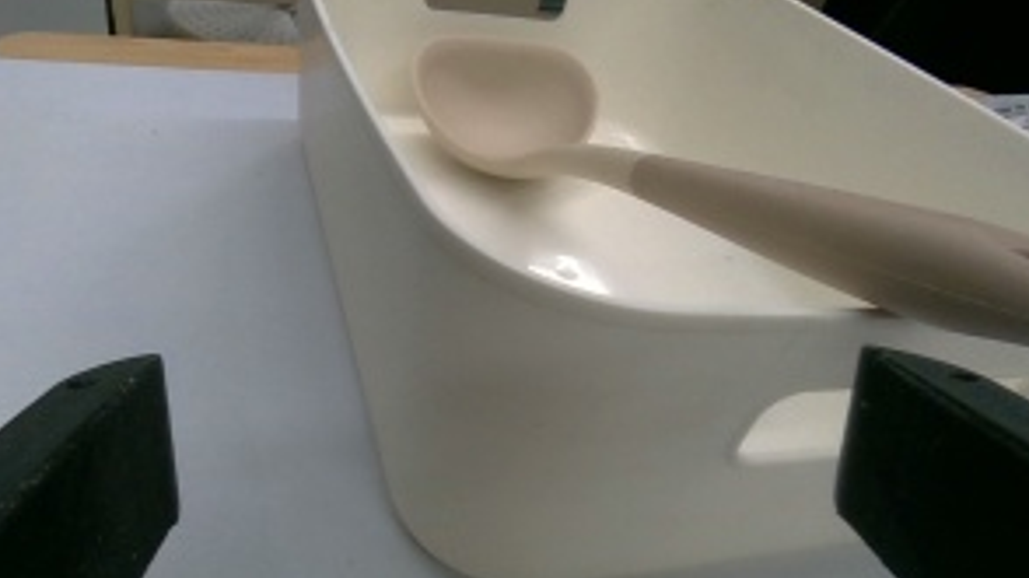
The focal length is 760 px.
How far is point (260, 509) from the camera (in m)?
0.192
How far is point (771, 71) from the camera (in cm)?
31.6
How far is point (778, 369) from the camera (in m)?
0.135
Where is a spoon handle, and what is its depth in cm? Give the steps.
Position in the image: (936, 264)
Endpoints: (871, 304), (898, 206)
Size in the image = sqrt((898 - 871)^2 + (304 - 206)^2) = 102 px
True size ≈ 1.6 cm
Depth = focal length * true size / size in the image = 760 * 1.6 / 102 = 11.9 cm
